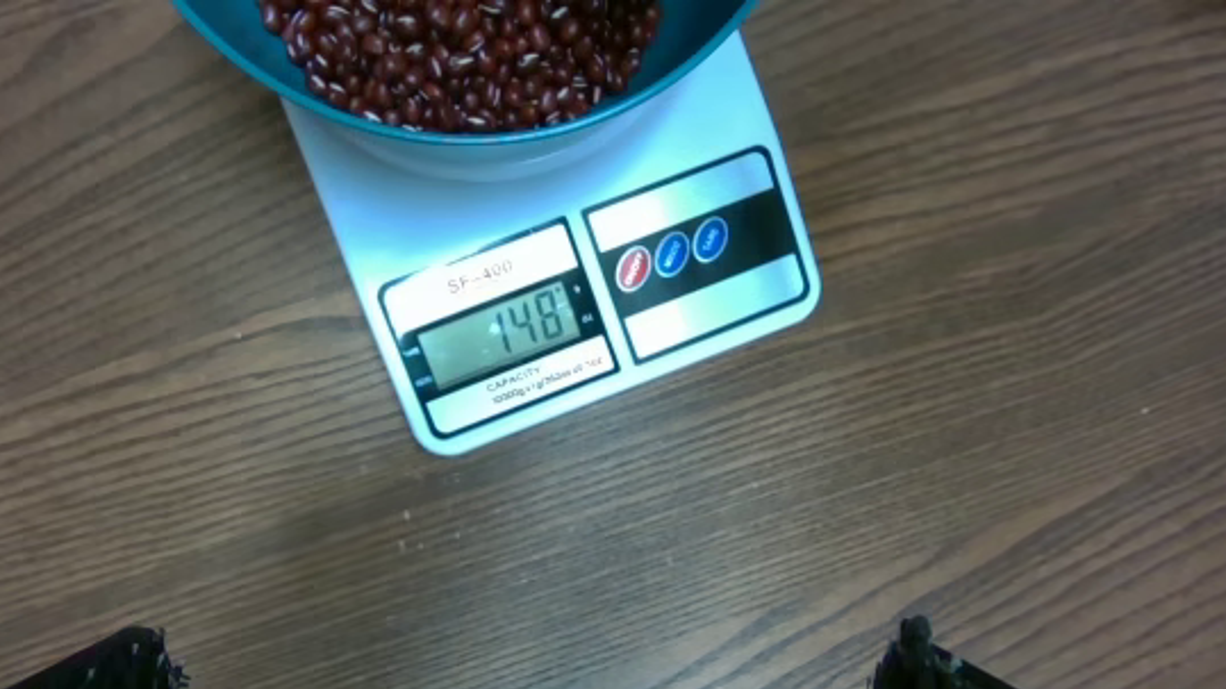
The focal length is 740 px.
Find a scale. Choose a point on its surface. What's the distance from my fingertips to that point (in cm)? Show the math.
Where the fingertips would meet: at (527, 673), depth: about 9.5 cm
Scale: at (560, 283), depth: about 25.0 cm
Forward = object depth - fingertip depth = 25.0 - 9.5 = 15.5 cm
Right of the fingertips: about 1.0 cm
Down from the fingertips: about -7.7 cm
Distance = sqrt(forward^2 + right^2 + down^2) = sqrt(15.5^2 + 1.0^2 + (-7.7)^2) = 17.3 cm
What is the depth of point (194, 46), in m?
0.260
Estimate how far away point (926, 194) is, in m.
0.278
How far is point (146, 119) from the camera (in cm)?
25.9
